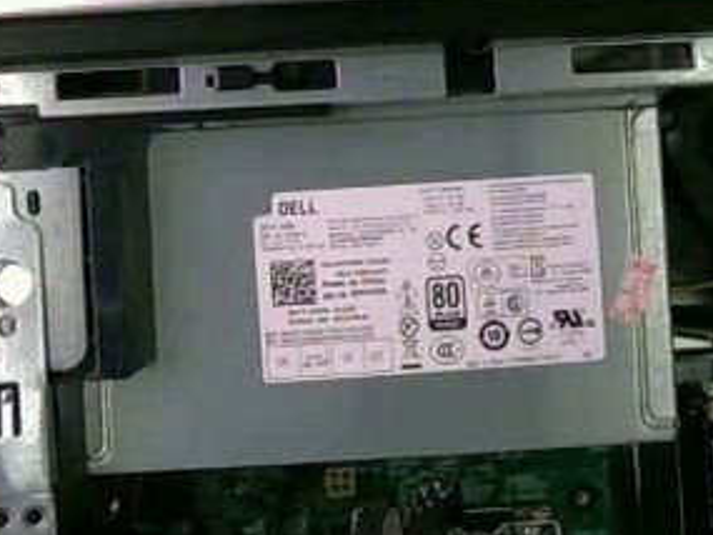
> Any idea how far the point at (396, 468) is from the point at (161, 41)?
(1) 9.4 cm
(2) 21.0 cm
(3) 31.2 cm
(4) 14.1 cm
2
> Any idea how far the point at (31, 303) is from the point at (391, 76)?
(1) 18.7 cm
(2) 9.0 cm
2
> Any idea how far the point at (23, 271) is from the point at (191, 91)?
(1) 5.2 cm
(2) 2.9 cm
1
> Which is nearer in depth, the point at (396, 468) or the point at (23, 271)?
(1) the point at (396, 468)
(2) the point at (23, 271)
2
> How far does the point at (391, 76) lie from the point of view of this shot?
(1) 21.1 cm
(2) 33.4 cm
1
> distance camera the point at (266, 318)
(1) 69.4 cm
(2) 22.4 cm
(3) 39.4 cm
2
